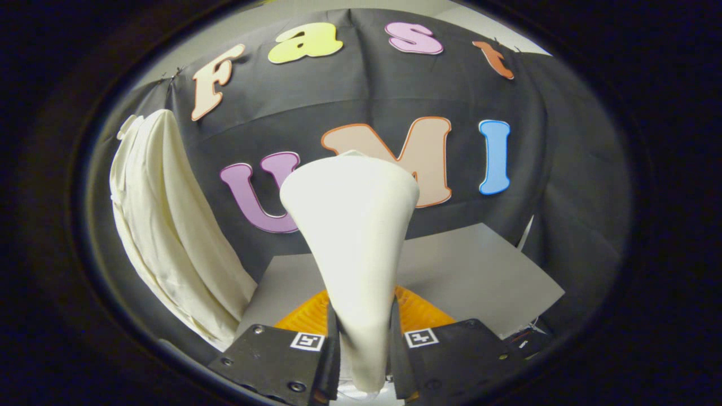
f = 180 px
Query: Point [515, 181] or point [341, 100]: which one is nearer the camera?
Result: point [341, 100]
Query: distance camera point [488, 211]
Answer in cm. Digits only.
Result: 53.0
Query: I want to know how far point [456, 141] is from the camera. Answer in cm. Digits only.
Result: 43.1
